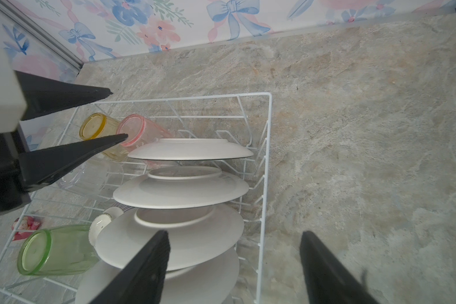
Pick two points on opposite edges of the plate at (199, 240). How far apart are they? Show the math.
Real span: about 17.4 cm
Edge pixels: (95, 242), (241, 235)
Span in the image = sqrt((241 - 95)^2 + (242 - 235)^2) = 146 px
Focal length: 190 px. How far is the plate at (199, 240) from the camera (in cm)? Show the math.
Depth = focal length * real span / span in the image = 190 * 17.4 / 146 = 22.6 cm
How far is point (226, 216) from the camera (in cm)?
27.5
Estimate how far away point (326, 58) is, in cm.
44.3
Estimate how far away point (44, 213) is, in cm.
49.6
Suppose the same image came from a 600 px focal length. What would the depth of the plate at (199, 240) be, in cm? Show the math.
Depth = focal length * real span / span in the image = 600 * 17.4 / 146 = 71.5 cm
